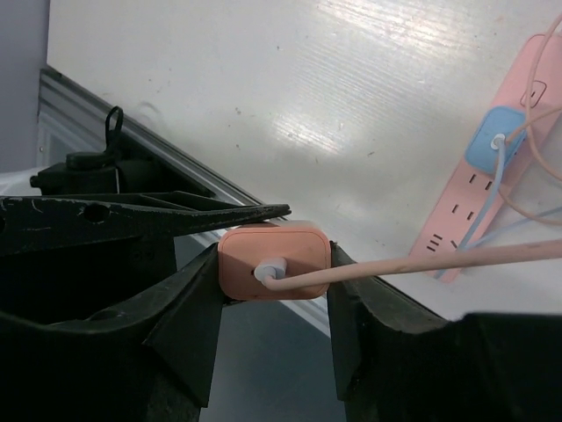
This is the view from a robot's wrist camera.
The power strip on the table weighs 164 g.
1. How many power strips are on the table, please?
There is one power strip on the table.
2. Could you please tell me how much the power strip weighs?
164 g
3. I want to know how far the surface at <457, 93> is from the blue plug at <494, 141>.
9.5 centimeters
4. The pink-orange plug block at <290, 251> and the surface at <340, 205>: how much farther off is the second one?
23.8 centimeters
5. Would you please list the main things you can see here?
Black gripper, plugs, cables, power strip, white table
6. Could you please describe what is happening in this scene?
A black gripper is holding a pink-orange plug block with a cable attached, over the edge of a white table. On the table lies a pink power strip with a blue plug in it. Several cables run across the right side of the view.
